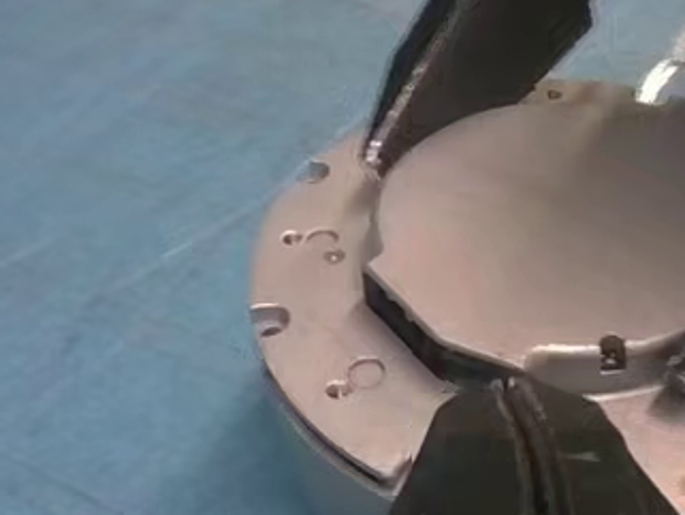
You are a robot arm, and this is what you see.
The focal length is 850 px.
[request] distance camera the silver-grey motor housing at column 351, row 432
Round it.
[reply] Maybe 10 cm.
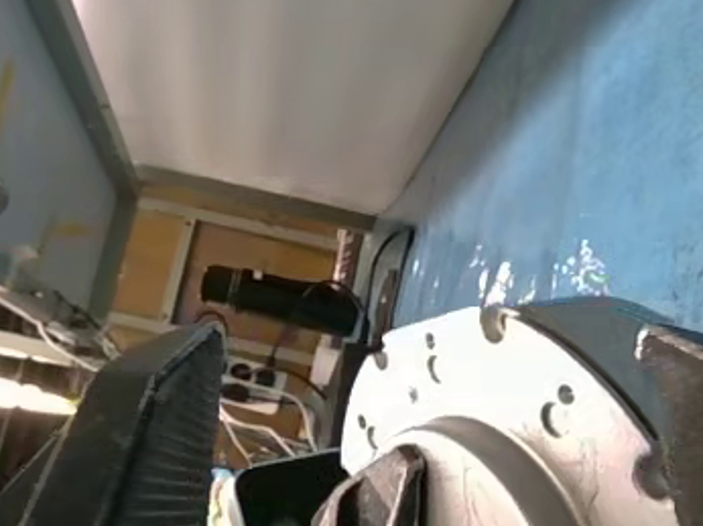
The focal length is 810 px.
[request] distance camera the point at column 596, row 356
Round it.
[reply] Maybe 10 cm.
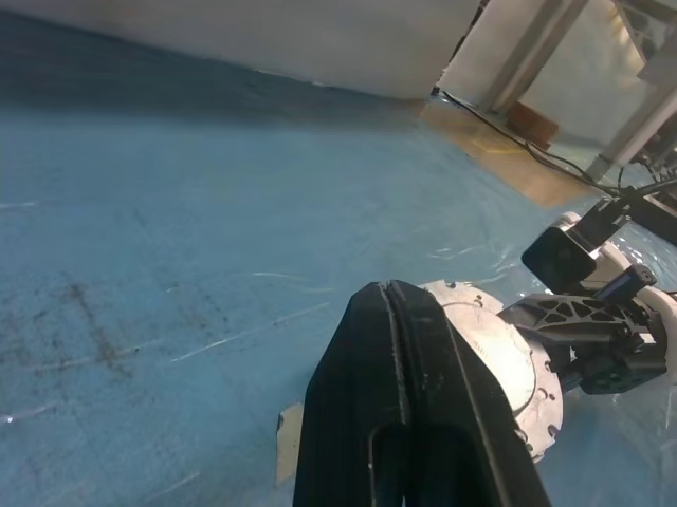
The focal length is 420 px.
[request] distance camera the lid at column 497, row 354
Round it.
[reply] Maybe 19 cm.
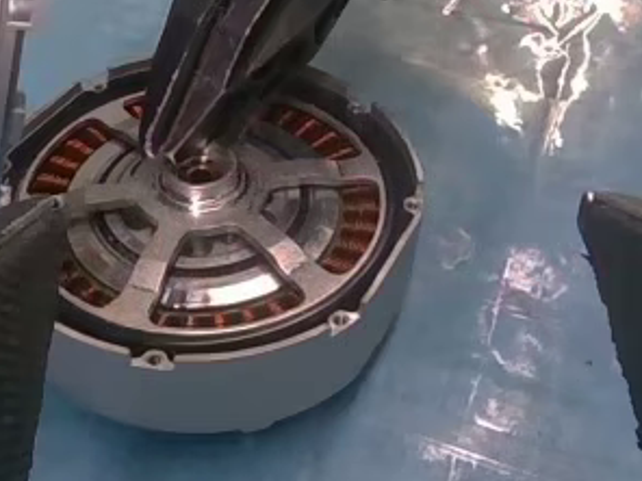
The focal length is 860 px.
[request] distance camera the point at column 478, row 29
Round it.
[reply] Maybe 28 cm.
